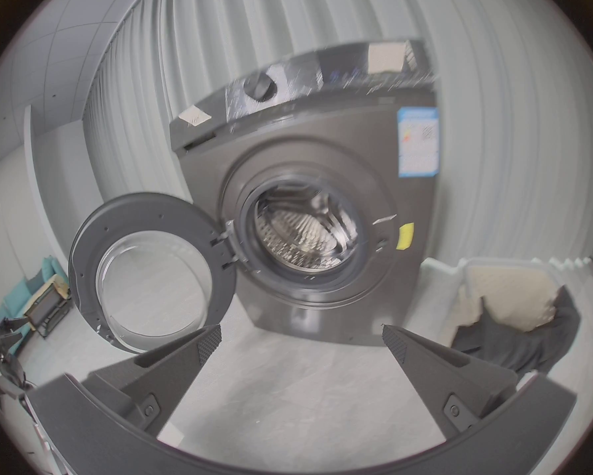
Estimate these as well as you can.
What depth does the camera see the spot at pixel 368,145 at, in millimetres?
257 millimetres
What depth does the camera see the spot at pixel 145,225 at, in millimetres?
307 millimetres
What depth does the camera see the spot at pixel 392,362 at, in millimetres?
478 millimetres
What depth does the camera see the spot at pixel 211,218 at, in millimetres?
422 millimetres
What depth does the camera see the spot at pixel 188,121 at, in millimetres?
325 millimetres
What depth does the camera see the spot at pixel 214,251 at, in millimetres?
424 millimetres
